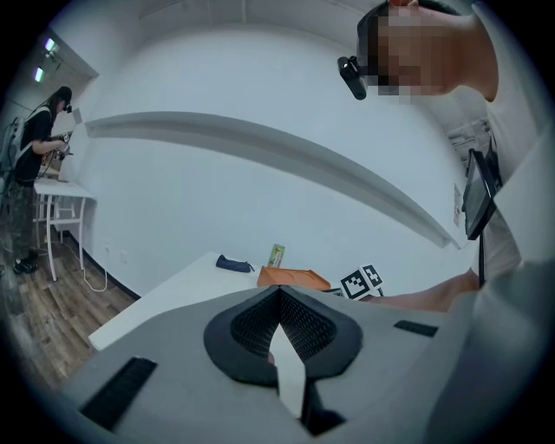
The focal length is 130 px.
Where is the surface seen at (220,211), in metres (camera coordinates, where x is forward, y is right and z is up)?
(0.767, -0.357, 0.063)

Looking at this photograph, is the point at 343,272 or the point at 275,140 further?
the point at 343,272

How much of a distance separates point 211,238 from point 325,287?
696 mm

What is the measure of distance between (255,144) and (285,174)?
0.928 ft

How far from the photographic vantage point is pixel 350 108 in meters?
0.658

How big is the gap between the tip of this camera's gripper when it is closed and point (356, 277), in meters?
0.233

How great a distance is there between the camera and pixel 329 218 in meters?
0.843

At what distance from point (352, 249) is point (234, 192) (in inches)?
35.73

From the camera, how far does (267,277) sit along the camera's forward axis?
424 millimetres

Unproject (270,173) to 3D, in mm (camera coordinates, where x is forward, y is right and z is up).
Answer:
(788, -53, 303)

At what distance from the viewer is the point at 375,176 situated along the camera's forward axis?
2.356ft

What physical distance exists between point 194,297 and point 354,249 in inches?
38.74

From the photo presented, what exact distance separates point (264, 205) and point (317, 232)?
0.392 metres

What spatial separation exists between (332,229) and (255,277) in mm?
600

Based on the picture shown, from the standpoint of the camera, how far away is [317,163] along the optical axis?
0.812 m

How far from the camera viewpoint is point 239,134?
2.441 feet

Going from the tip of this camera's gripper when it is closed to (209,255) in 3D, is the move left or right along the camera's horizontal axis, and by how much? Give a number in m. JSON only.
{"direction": "left", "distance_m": 0.342}

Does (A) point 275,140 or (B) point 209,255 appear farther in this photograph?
(A) point 275,140

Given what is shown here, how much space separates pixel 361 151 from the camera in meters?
0.674

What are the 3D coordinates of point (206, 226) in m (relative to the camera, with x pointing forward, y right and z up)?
(0.761, -0.451, -0.034)

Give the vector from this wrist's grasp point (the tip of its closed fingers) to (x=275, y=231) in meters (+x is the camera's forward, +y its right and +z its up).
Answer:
(0.700, -0.029, -0.013)

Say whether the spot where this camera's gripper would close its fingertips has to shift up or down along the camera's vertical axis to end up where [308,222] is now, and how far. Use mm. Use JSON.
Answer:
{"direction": "up", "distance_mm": 46}

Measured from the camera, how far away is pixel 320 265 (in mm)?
859

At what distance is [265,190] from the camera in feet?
2.595

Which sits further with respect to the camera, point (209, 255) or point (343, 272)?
point (343, 272)
